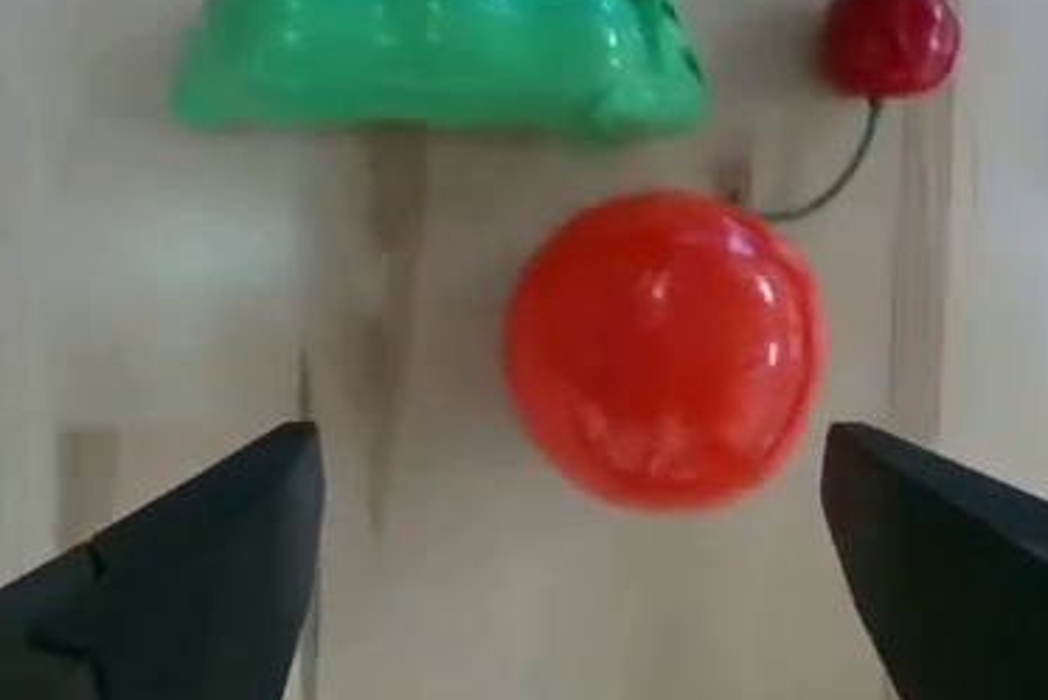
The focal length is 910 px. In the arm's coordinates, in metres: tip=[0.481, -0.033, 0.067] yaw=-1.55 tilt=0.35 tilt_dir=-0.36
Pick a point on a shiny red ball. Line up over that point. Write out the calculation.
Shiny red ball: pixel (664, 321)
Spot straight below the gripper: (545, 413)
Error right in the image ≈ 0.018 m
Error up in the image ≈ 0.016 m
Image right, in the arm's axes = (cos(yaw), sin(yaw)) = (cos(-1.55), sin(-1.55)) = (0.021, -1.000)
Image up, in the arm's axes = (-sin(yaw), cos(yaw)) = (1.000, 0.021)
Move = error right · image right + error up · image up = 0.018 · (0.021, -1.000) + 0.016 · (1.000, 0.021) = (0.016, -0.018) m
Target = tip + move = (0.481, -0.033) + (0.016, -0.018) = (0.497, -0.051) m
Distance to move = √(0.016² + (-0.018)²) = 0.024 m
Lined up before the move (within 0.02 m)? 0.024 ≥ 0.02, so no
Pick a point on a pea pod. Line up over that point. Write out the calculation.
Pea pod: pixel (456, 37)
Spot straight below the gripper: (545, 413)
Error right in the image ≈ -0.015 m
Error up in the image ≈ 0.060 m
Image right, in the arm's axes = (cos(yaw), sin(yaw)) = (cos(-1.55), sin(-1.55)) = (0.021, -1.000)
Image up, in the arm's axes = (-sin(yaw), cos(yaw)) = (1.000, 0.021)
Move = error right · image right + error up · image up = -0.015 · (0.021, -1.000) + 0.060 · (1.000, 0.021) = (0.060, 0.016) m
Target = tip + move = (0.481, -0.033) + (0.060, 0.016) = (0.541, -0.017) m
Distance to move = √(0.060² + 0.016²) = 0.062 m
Lined up before the move (within 0.02 m)? 0.062 ≥ 0.02, so no
